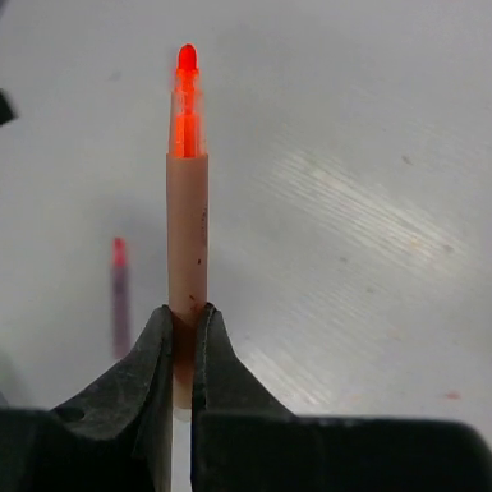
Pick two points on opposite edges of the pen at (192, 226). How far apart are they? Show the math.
True size ≈ 1.0 cm
Edge pixels: (168, 226), (207, 226)
Apparent size = 207 − 168 = 39 px
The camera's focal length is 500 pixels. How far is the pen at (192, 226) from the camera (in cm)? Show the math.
Depth = focal length × true size / apparent size = 500 × 1.0 / 39 = 12.8 cm
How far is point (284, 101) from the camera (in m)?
0.373
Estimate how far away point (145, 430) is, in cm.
6.5
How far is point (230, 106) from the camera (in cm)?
39.6
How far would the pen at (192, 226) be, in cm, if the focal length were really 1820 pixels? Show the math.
Depth = focal length × true size / apparent size = 1820 × 1.0 / 39 = 46.7 cm
